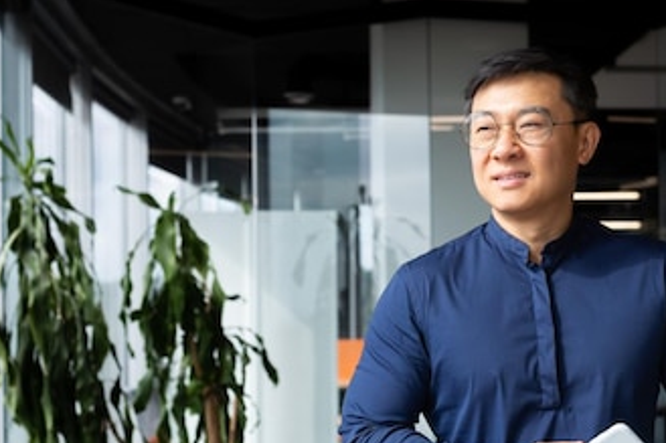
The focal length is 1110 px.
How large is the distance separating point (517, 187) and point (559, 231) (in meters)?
0.11

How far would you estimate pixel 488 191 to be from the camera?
1.66m

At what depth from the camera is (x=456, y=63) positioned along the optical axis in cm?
550

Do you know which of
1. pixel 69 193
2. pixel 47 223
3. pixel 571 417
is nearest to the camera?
pixel 571 417

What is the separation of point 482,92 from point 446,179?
3.70m

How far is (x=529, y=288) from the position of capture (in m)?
1.63

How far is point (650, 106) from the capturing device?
5.76 meters

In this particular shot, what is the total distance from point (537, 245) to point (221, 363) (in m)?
3.01

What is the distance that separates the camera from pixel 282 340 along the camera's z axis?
5.38m

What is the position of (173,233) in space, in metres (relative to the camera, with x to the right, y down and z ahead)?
(-0.65, 0.05, 4.53)

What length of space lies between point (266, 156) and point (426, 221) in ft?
2.76

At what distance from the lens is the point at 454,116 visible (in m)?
5.46

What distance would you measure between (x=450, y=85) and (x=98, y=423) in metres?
2.42

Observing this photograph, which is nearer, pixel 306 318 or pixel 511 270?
pixel 511 270

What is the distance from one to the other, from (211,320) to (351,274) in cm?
108

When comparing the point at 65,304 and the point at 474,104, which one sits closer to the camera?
the point at 474,104

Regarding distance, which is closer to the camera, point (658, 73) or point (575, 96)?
point (575, 96)

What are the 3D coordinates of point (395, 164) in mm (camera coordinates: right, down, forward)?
(306, -274, 5415)

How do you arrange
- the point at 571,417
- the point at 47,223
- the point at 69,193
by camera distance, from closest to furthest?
the point at 571,417, the point at 47,223, the point at 69,193

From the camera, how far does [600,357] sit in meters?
1.57

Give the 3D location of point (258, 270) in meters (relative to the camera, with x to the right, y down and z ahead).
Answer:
(-0.36, 0.24, 5.37)

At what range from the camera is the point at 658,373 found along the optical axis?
1641mm

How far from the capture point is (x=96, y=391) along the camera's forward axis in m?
4.17
